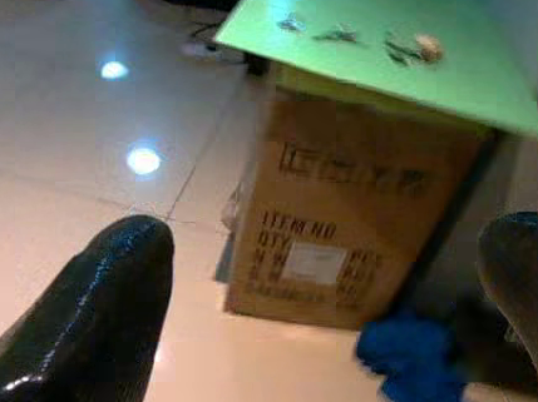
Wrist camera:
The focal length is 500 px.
Prompt: Would the cardboard box at (x=350, y=185) sit on the left once the photo is rotated through 180 degrees?
Response: yes

Prompt: For someone standing behind the camera and looking the same way, is the blue cloth at (x=405, y=346) to their left or right?
Response: right

